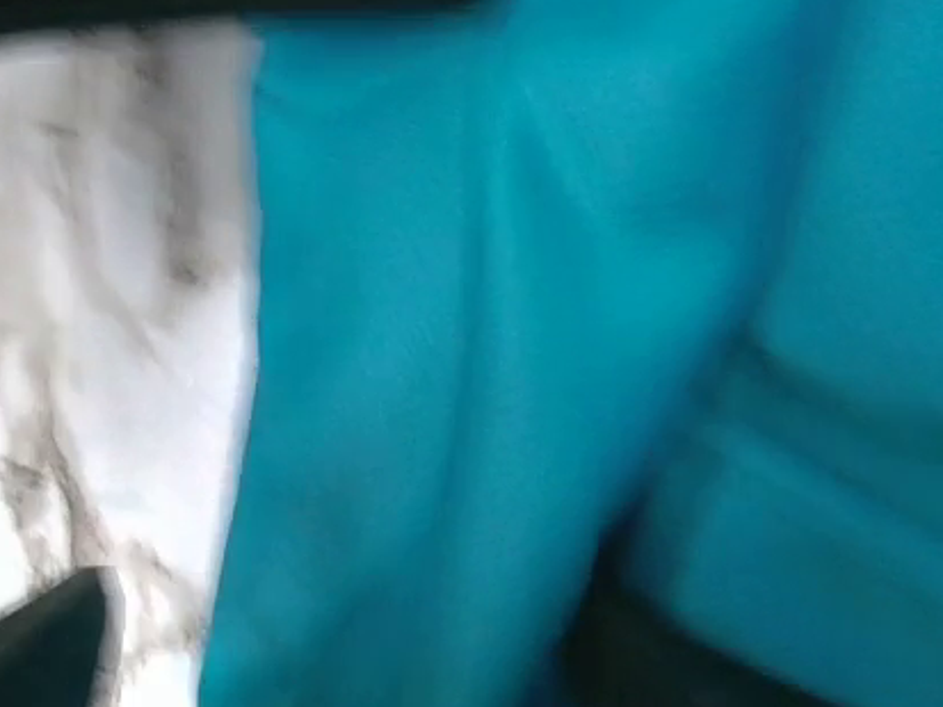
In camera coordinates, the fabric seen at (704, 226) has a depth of 11.0 cm.
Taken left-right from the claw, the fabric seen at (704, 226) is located 4.8 cm to the right.
